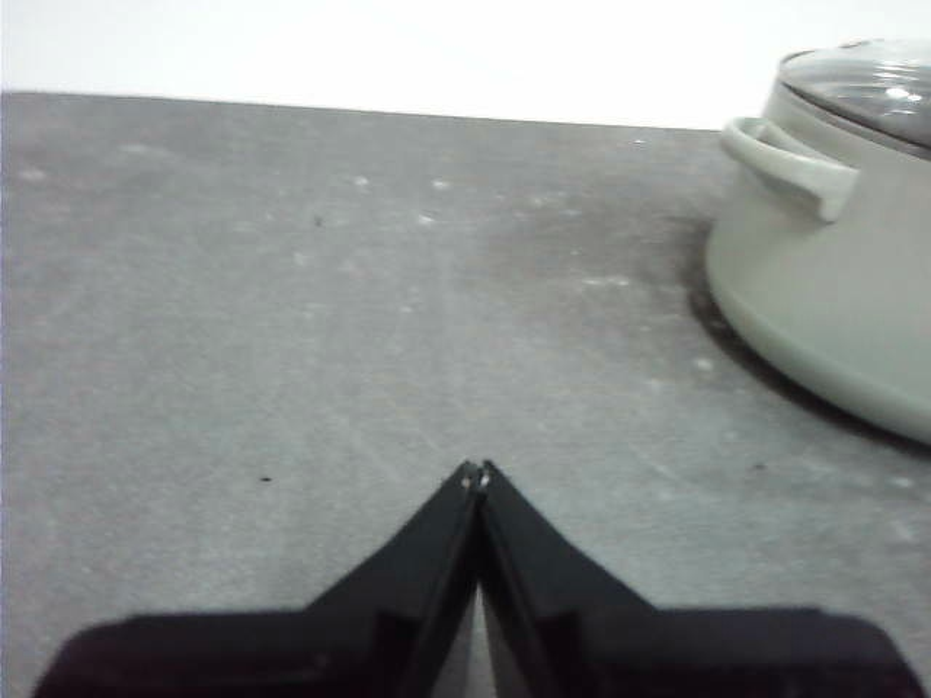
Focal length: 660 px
### Looking at the image, is the pot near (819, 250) situated on the gripper's left or right?
right

### Estimate the camera's range to the pot. In cm, please.
30.0 centimetres

### vertical distance from gripper axis to the pot (tool frame) in cm?
0.9 centimetres up

